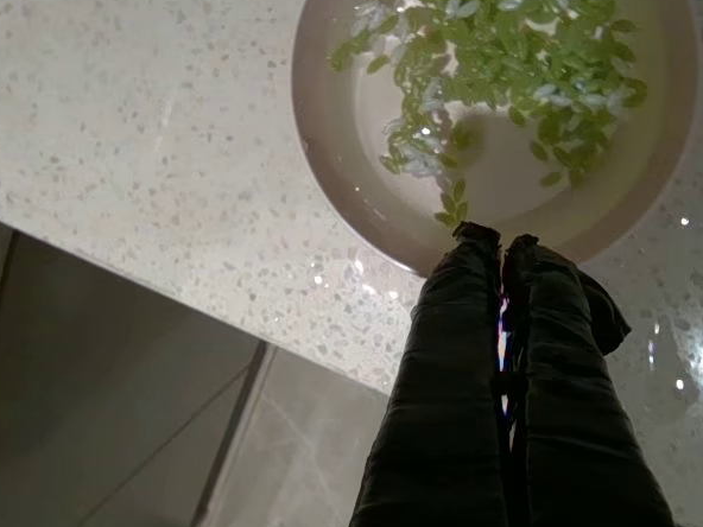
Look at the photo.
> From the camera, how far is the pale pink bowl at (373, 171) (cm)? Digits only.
27.0
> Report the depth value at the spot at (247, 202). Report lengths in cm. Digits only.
30.1
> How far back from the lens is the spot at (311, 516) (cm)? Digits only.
134.0
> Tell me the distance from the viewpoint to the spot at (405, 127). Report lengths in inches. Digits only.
10.6
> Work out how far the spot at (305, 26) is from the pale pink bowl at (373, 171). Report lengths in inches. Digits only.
2.1
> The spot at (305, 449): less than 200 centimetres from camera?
yes
